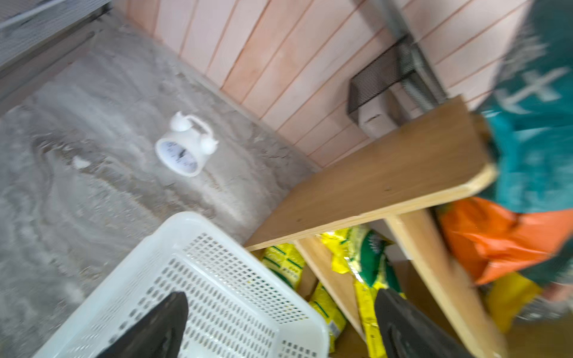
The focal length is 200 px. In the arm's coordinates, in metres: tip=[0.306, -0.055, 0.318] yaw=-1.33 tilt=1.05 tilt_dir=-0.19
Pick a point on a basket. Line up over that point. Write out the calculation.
Basket: pixel (217, 279)
Where the gripper would land: (167, 286)
Gap right in the image ≈ 0.079 m
Gap up in the image ≈ 0.011 m
Image right, in the arm's axes = (cos(yaw), sin(yaw)) = (cos(-1.33), sin(-1.33)) = (0.238, -0.971)
Image up, in the arm's axes = (-sin(yaw), cos(yaw)) = (0.971, 0.238)
Move = gap right * image right + gap up * image up = 0.079 * (0.238, -0.971) + 0.011 * (0.971, 0.238) = (0.029, -0.074) m
Goal = tip + move = (0.306, -0.055) + (0.029, -0.074) = (0.335, -0.129) m
Length of the move = sqrt(0.029^2 + (-0.074)^2) = 0.079 m
Lined up already (within 0.02 m)? 0.079 >= 0.02, so no
